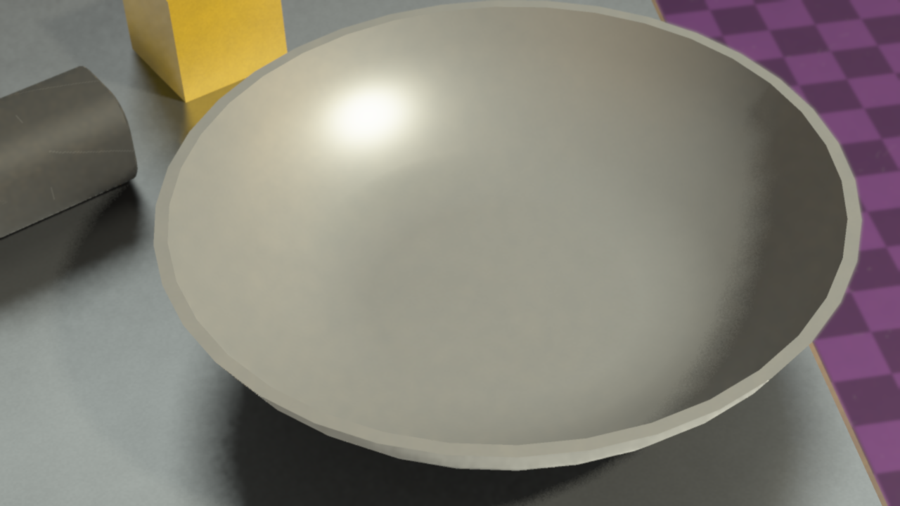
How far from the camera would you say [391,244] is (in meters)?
0.397

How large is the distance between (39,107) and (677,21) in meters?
1.556

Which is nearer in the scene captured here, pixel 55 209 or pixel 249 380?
pixel 249 380

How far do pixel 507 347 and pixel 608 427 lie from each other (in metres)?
0.036

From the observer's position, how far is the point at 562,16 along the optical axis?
415 mm

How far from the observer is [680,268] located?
38.7cm

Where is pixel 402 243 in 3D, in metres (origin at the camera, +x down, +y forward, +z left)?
(-0.002, 0.397, 0.011)

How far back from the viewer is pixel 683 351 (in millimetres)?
365

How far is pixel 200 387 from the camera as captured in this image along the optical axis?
36.9 centimetres

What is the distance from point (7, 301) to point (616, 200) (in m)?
0.148

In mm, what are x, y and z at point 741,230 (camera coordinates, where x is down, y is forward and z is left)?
(-5, 383, -67)

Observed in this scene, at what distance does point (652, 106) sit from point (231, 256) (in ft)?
0.365

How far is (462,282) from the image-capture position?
38.6cm

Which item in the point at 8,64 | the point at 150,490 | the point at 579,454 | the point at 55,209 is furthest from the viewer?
the point at 8,64

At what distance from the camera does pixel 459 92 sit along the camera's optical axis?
41.9cm

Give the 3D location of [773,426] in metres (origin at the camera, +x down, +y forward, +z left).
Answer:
(0.037, 0.354, -0.069)

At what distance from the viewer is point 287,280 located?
1.252 ft

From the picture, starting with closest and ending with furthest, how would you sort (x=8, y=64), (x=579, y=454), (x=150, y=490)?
(x=579, y=454) < (x=150, y=490) < (x=8, y=64)

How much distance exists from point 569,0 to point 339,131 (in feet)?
0.339

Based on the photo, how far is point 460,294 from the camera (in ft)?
1.257

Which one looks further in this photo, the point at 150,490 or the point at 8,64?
the point at 8,64

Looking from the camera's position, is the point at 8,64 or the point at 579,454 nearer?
the point at 579,454
